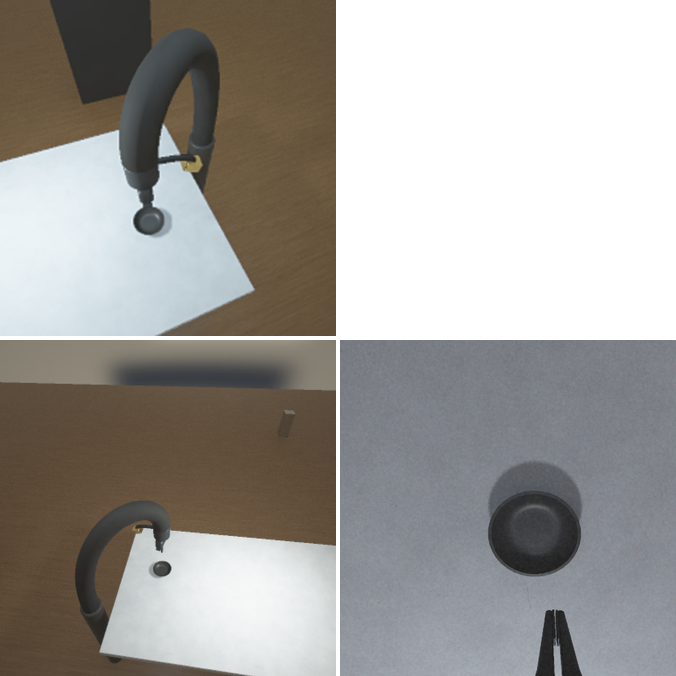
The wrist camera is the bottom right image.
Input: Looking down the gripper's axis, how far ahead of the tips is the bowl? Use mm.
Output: approximately 124 millimetres
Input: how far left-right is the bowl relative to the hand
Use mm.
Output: 15 millimetres to the left
